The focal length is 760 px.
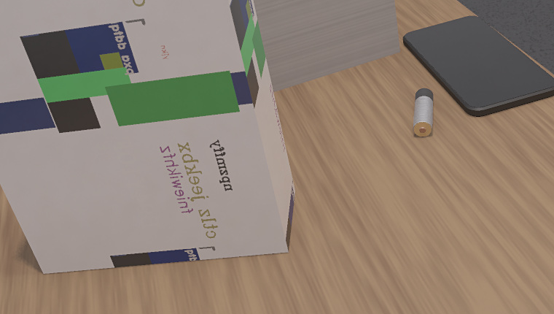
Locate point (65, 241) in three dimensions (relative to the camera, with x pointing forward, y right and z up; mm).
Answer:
(503, -139, -56)

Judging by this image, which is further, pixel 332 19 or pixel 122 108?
pixel 332 19

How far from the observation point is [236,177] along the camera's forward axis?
0.461 meters

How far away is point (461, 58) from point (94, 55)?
342 mm

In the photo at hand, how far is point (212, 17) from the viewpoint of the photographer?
0.403m

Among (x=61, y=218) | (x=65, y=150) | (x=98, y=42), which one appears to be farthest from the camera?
(x=61, y=218)

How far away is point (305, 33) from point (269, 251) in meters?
0.237

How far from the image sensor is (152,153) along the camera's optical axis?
456mm

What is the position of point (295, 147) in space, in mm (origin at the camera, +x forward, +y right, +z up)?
(595, 15, 8)

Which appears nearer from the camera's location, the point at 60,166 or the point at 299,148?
the point at 60,166

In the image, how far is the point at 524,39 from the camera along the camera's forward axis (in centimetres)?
244.1

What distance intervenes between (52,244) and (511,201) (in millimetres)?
303

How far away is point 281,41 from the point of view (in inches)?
25.75

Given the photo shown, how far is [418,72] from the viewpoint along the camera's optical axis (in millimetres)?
655

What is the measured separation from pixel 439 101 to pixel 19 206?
329 millimetres

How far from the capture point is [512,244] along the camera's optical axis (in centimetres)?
45.9

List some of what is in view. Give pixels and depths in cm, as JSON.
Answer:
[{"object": "phone", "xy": [479, 66], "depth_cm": 62.8}, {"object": "battery", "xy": [423, 112], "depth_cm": 57.4}]

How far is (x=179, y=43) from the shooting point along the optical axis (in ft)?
1.355
